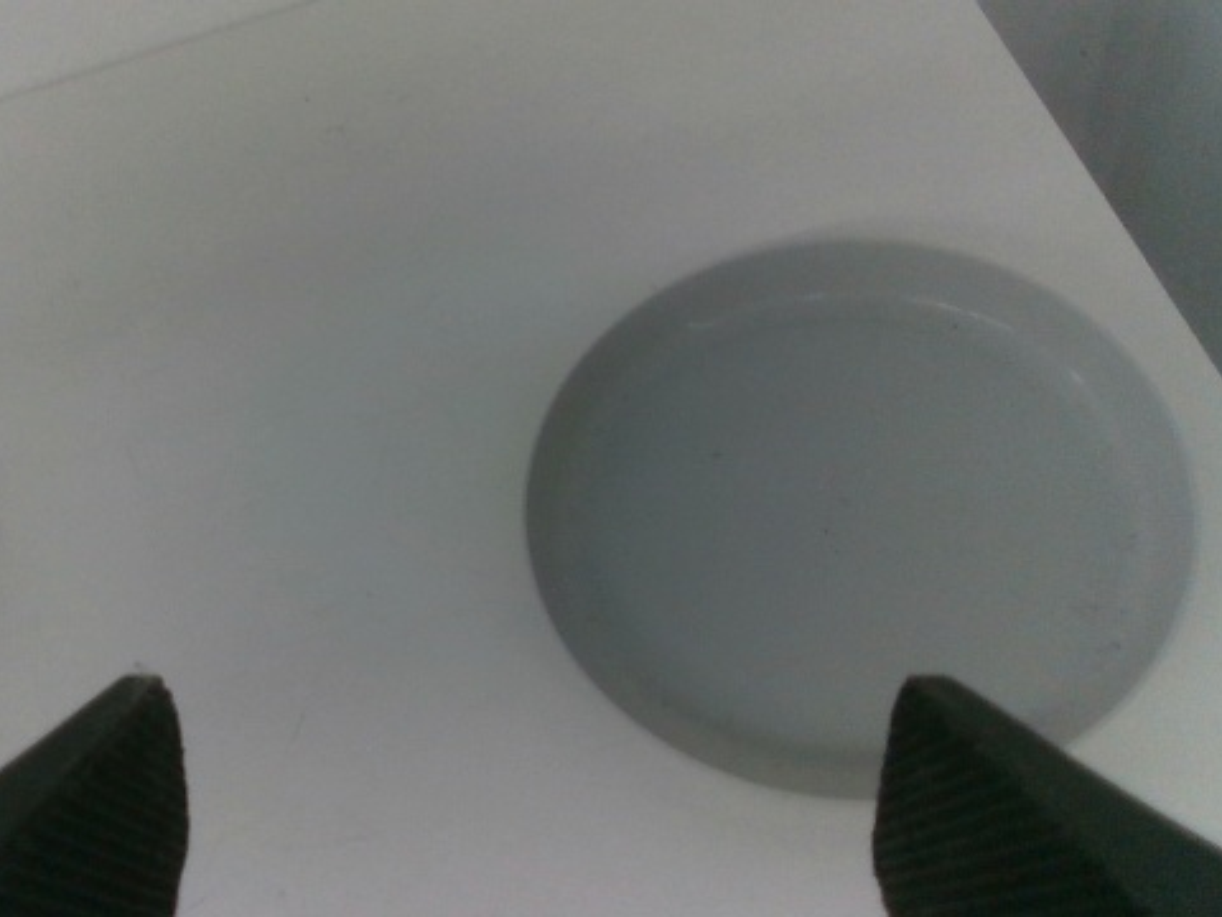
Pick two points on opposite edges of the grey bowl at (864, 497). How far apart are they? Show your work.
Actual size ≈ 18.7 cm
Edges: (544, 603), (1169, 420)
Size in the image = √((1169 − 544)² + (603 − 420)²) = 651 px
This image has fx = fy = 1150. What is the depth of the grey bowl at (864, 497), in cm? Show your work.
Depth = focal length × actual size ÷ size in the image = 1150 × 18.7 ÷ 651 = 33.0 cm
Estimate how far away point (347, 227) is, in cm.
47.2
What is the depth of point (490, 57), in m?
0.51
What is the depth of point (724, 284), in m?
0.40
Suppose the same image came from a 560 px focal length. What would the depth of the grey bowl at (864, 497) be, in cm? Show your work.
Depth = focal length × actual size ÷ size in the image = 560 × 18.7 ÷ 651 = 16.1 cm
